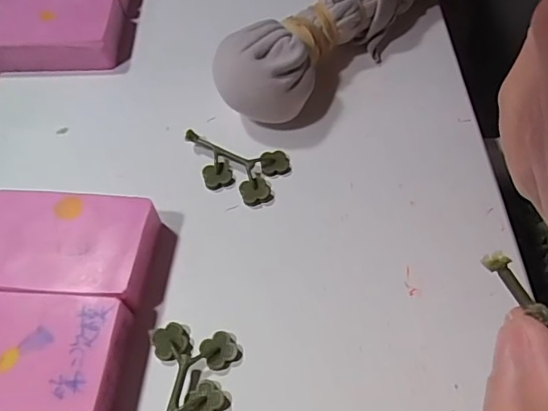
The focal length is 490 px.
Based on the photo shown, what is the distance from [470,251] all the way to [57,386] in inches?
6.70

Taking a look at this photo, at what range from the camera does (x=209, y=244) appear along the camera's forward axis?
222mm

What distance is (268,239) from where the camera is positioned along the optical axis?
222mm

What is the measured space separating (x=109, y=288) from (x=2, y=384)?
0.149 ft

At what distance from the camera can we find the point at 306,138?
0.830ft

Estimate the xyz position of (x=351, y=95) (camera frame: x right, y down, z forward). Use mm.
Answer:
(43, -59, 266)

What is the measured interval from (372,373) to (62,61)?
0.228m

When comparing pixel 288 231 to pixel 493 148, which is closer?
pixel 288 231

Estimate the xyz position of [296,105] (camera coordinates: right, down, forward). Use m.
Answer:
(0.012, -0.049, 0.243)

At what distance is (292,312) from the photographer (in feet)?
0.663

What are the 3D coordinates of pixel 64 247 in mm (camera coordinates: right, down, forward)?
(-81, 17, 203)

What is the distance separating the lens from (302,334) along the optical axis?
196 mm

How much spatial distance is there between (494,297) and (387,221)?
0.187 feet

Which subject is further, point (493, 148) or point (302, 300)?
point (493, 148)

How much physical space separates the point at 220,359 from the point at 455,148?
0.502 feet

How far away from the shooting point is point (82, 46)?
273 mm

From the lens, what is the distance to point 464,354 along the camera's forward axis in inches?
7.34

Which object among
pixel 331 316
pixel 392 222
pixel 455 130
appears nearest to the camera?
pixel 331 316

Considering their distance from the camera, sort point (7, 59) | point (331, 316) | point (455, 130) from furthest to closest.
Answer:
point (7, 59), point (455, 130), point (331, 316)

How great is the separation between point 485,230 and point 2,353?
199 mm

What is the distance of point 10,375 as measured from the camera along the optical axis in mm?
177

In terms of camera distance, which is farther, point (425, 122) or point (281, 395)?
point (425, 122)

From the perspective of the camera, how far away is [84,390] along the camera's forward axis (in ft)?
0.564
